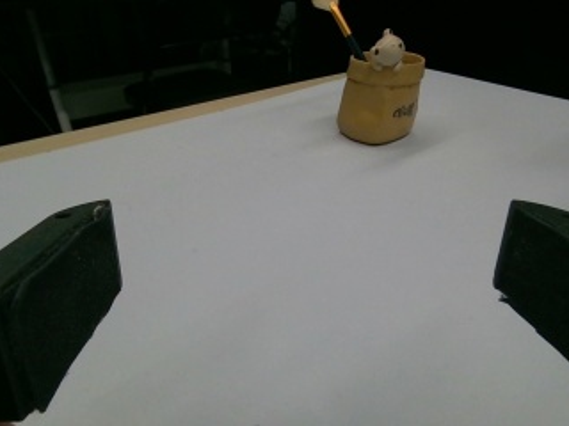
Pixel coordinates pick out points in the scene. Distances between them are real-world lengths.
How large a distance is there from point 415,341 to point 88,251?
167mm

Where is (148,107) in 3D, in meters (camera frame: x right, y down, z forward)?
(-0.411, -0.319, 1.158)

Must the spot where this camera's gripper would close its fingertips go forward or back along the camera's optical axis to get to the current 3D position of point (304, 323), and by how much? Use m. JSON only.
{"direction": "forward", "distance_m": 0.091}

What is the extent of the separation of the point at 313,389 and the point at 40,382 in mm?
132

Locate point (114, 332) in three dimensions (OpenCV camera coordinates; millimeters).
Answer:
(-88, 62, 197)

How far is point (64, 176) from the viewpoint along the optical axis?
0.336 m

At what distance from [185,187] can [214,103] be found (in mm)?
277

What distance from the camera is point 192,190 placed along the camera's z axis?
31.8cm

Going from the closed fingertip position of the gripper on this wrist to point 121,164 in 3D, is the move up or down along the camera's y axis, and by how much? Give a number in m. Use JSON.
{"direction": "up", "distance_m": 0.053}

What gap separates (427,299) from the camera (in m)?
0.220

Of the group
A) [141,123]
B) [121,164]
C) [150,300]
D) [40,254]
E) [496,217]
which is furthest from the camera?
[141,123]

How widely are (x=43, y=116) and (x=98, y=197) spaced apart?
1.589 m

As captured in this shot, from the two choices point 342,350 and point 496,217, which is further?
point 496,217

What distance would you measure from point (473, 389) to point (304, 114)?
364mm

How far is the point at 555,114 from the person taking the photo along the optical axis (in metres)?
0.477

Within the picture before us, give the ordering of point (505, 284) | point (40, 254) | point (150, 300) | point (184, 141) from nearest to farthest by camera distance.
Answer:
1. point (40, 254)
2. point (505, 284)
3. point (150, 300)
4. point (184, 141)

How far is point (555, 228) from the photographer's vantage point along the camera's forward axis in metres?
0.078

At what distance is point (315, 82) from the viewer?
2.135ft

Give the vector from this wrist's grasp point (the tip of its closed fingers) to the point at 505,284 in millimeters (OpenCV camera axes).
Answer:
(44, 9, -23)

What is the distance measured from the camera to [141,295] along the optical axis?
22.0 centimetres

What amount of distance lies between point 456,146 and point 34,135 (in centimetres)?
185.3

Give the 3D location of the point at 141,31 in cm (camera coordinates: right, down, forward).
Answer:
(-37.7, -48.0, 100.7)

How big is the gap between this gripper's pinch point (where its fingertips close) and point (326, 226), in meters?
0.166

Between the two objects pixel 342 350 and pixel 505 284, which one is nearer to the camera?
pixel 505 284

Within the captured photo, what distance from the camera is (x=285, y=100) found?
1.686ft

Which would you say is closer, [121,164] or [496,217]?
[496,217]

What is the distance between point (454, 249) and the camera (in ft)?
0.846
